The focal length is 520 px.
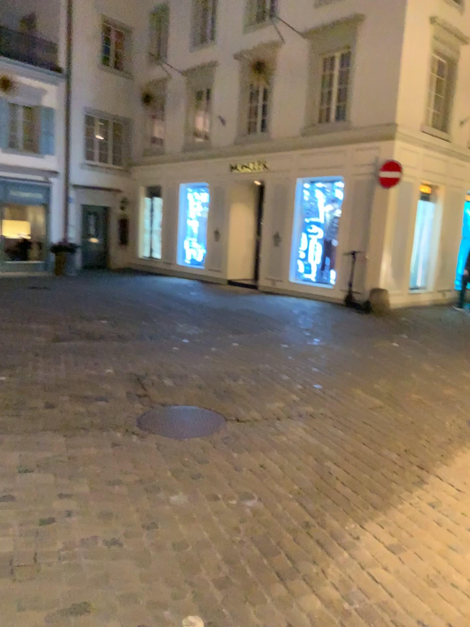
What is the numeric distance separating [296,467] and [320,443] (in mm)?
503

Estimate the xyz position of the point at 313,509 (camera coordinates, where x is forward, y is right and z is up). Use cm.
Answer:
(294, 44, -114)

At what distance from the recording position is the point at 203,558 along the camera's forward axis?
243cm

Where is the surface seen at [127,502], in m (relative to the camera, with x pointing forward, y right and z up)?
(2.91, -0.59, -1.08)

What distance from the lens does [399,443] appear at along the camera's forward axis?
3.97 m

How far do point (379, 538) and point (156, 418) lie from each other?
217cm

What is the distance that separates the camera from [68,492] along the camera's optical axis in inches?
118

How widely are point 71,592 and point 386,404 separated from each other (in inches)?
135

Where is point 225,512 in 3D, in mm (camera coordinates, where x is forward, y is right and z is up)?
(2861, -48, -1118)

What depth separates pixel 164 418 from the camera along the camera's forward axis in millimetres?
4336

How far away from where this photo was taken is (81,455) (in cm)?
351

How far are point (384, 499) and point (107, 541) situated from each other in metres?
1.60

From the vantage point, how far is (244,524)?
274 centimetres

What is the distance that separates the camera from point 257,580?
7.54ft

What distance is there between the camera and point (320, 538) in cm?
265

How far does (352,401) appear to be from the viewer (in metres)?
4.93
